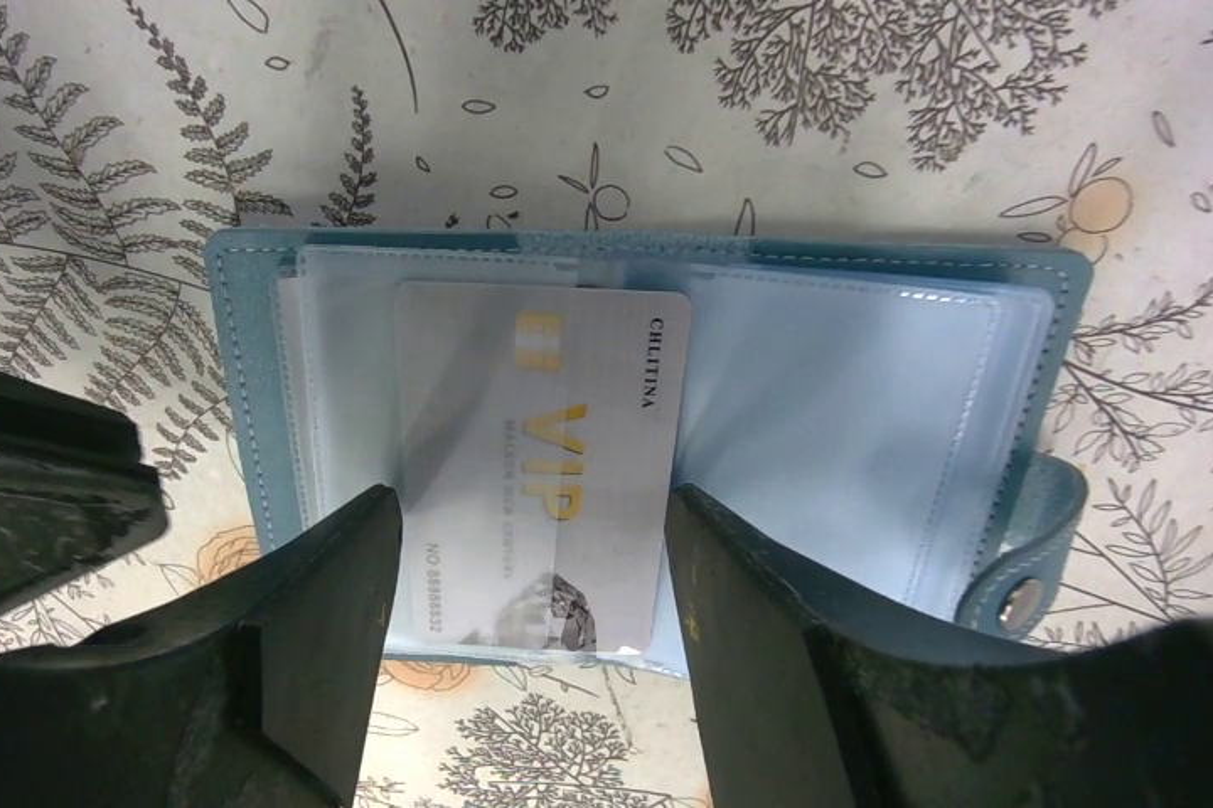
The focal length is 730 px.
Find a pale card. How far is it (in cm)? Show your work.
Location: (541, 366)
Opposite edges: (402, 461), (670, 474)
Span in pixels = sqrt((670 - 402)^2 + (474 - 461)^2) = 268 px
True span: about 5.4 cm
Depth = focal length * true span / span in pixels = 730 * 5.4 / 268 = 14.7 cm
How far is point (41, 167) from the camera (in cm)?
14.3
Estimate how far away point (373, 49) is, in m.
0.128
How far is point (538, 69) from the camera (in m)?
0.127
